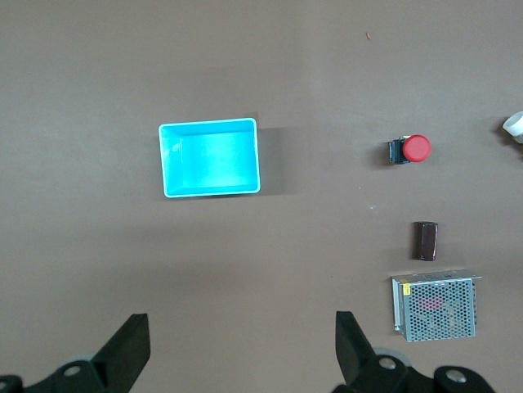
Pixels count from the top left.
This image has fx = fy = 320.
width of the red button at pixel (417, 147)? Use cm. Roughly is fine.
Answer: 4 cm
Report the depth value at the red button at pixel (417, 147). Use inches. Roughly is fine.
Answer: 18 in
